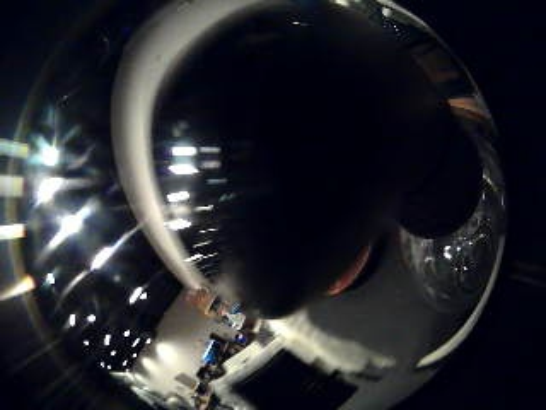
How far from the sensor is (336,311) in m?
0.208

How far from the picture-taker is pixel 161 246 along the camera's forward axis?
203.5cm

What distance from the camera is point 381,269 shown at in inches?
6.50

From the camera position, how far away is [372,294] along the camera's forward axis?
151mm

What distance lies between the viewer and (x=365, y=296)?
0.535 feet
